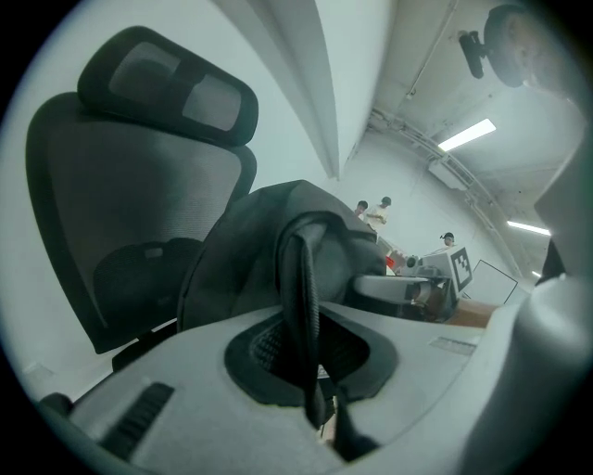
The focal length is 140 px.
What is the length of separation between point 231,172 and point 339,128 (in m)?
1.05

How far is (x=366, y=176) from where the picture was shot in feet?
10.34

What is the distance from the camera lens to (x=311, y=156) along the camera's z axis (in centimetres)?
125.3

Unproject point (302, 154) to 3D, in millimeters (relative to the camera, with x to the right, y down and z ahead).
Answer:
(36, -675, 1060)

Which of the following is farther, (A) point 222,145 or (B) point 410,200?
(B) point 410,200

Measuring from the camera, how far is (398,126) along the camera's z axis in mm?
2211

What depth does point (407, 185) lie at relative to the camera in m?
2.91

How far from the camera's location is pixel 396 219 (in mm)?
3078

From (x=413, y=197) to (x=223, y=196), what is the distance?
162.88 inches

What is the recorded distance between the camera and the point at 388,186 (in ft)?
9.99

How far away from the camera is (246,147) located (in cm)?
33.9

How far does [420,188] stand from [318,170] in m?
3.10

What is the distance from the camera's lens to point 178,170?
0.779 ft

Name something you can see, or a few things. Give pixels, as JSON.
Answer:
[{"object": "bag", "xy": [270, 246]}]

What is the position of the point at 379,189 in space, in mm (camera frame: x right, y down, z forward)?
(2025, -1157, 3111)

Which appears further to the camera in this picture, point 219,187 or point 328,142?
point 328,142

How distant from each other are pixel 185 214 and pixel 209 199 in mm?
73

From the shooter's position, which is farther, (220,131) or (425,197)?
(425,197)
